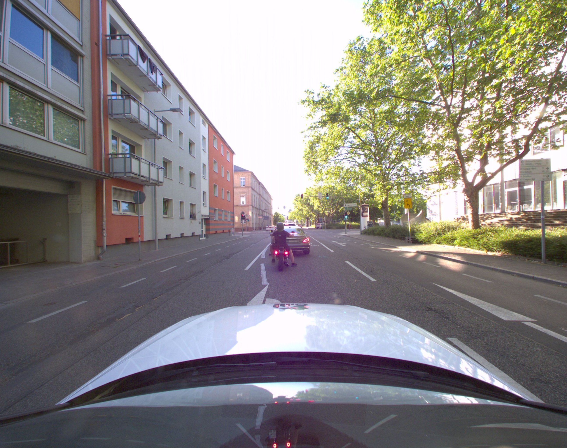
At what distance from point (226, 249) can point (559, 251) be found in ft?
48.4

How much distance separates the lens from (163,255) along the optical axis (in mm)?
11114

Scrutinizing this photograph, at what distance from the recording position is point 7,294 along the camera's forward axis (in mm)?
5200

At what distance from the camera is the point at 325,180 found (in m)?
23.8

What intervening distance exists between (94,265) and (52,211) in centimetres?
308

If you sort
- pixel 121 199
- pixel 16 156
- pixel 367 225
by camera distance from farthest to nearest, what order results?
pixel 367 225
pixel 121 199
pixel 16 156

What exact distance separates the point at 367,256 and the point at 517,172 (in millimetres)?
5849

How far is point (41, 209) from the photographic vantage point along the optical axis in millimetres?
9080

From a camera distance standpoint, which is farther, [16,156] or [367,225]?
[367,225]

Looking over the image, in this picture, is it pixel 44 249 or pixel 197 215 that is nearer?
pixel 44 249

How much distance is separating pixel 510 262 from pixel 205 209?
21.5m

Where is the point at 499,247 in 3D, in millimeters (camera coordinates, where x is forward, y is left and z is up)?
(8901, -8904, -1018)

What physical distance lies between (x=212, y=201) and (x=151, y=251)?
11404 millimetres

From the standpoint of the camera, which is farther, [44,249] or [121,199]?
[121,199]

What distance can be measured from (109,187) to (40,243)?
11.3 ft

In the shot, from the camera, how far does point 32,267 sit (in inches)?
306

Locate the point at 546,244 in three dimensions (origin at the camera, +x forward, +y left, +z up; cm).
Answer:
(748, -914, -77)

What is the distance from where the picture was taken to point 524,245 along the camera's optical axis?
8.01 metres

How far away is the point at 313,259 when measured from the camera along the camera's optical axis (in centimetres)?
903

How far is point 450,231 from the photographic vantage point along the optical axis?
1252cm

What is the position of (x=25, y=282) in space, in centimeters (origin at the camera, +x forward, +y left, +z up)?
(611, 755, -170)

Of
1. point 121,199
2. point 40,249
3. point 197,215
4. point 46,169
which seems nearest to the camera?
point 46,169

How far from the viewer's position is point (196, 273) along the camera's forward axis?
23.5ft
